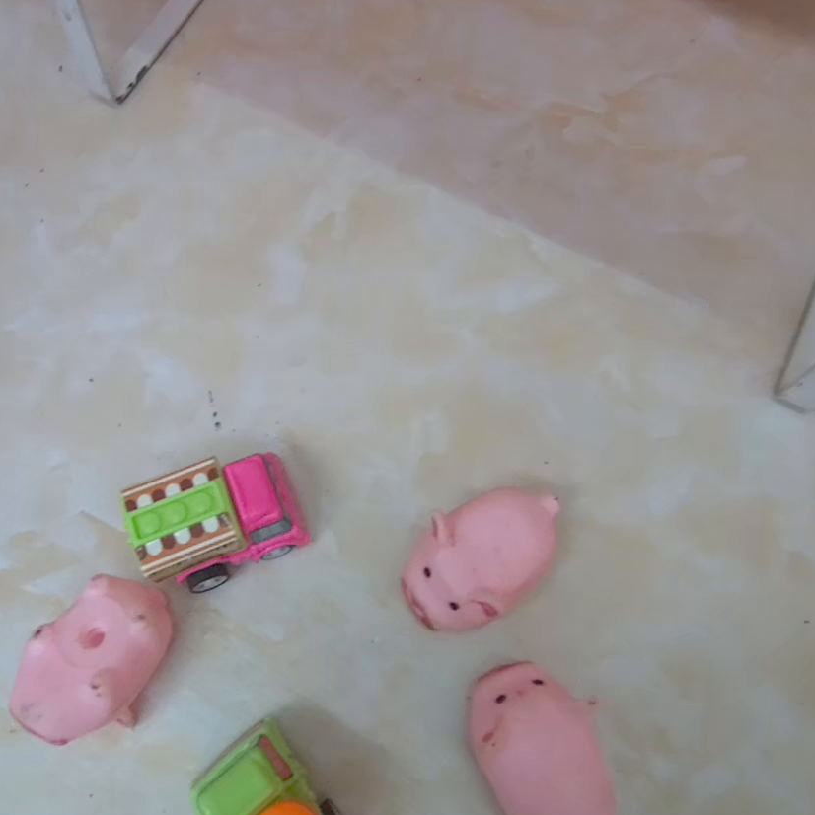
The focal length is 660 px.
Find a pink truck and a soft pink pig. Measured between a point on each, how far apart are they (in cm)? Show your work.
Pink truck: at (215, 518), depth ≈ 18.6 cm
Soft pink pig: at (531, 724), depth ≈ 17.3 cm
Difference across the image ≈ 9.8 cm
Depth difference = 18.6 - 17.3 = 1.3 cm
Distance = sqrt(difference across the image^2 + depth difference^2) = sqrt(9.8^2 + 1.3^2) = 9.9 cm
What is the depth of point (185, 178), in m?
0.260
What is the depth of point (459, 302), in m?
0.241
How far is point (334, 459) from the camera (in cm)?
22.4
